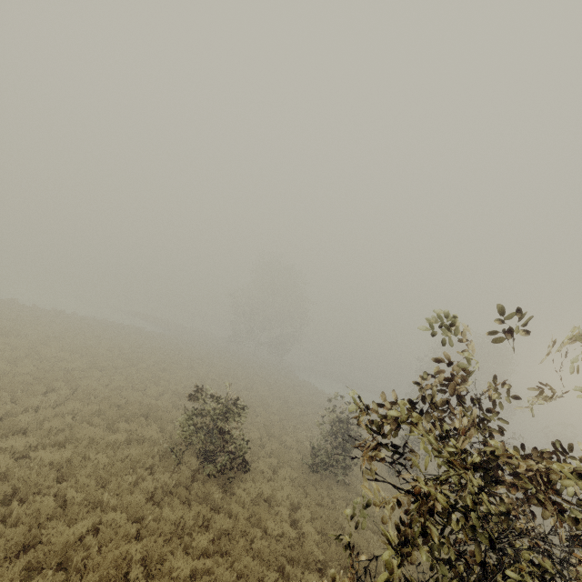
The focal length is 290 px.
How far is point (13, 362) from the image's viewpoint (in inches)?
546

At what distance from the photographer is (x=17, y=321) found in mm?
20531

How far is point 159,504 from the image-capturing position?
867cm

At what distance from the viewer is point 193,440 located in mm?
10219

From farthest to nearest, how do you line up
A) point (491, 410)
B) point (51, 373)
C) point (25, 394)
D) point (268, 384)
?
point (268, 384), point (51, 373), point (25, 394), point (491, 410)

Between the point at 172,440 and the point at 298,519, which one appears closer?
the point at 298,519

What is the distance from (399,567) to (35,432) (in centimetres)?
1166

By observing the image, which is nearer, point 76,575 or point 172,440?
point 76,575

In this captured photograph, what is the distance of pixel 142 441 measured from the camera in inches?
448

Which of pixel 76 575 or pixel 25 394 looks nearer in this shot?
pixel 76 575

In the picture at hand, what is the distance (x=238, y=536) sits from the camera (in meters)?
7.88

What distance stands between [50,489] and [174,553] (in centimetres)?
355

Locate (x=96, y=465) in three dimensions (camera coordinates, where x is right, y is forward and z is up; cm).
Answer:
(-584, 876, -524)

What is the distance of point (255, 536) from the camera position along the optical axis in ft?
27.7

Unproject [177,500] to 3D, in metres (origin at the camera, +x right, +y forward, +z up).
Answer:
(-3.22, 8.27, -5.96)

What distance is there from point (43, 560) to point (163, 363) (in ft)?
63.0

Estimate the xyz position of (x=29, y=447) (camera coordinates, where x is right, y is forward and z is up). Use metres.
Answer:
(-7.78, 8.66, -4.67)

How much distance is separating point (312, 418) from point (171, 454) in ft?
44.8

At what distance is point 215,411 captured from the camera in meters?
10.5

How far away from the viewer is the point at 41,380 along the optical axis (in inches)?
508

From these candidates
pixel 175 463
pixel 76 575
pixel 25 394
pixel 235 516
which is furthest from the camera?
pixel 25 394

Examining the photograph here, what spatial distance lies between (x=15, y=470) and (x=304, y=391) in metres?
29.2
